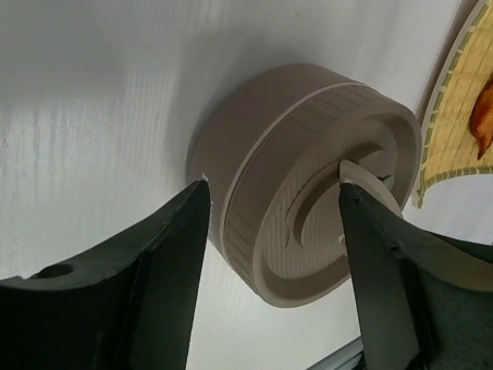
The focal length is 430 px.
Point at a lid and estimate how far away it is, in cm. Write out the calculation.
Position in the image: (272, 147)
Opposite edges: (228, 262), (365, 85)
Size in pixels = sqrt((365 - 228)**2 + (262 - 85)**2) = 224 px
True size ~ 10.0 cm
Distance from the camera = focal length * true size / size in pixels = 430 * 10.0 / 224 = 19.2 cm
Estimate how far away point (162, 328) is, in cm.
8.9
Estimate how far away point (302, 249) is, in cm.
20.1
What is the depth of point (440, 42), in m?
0.314
